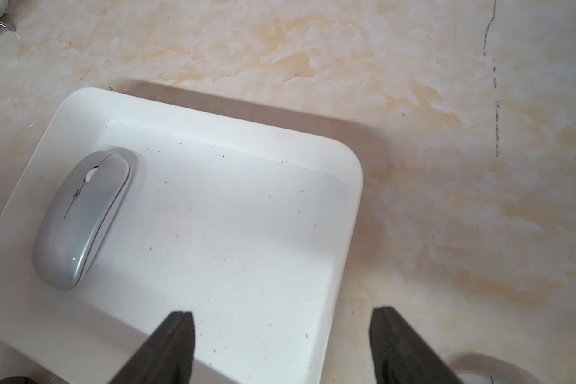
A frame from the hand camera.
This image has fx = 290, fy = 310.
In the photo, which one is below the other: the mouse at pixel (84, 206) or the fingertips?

The fingertips

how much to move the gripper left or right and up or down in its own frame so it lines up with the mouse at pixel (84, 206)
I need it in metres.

Left: 0.160 m; down: 0.049 m

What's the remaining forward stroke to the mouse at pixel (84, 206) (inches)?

5.5 in

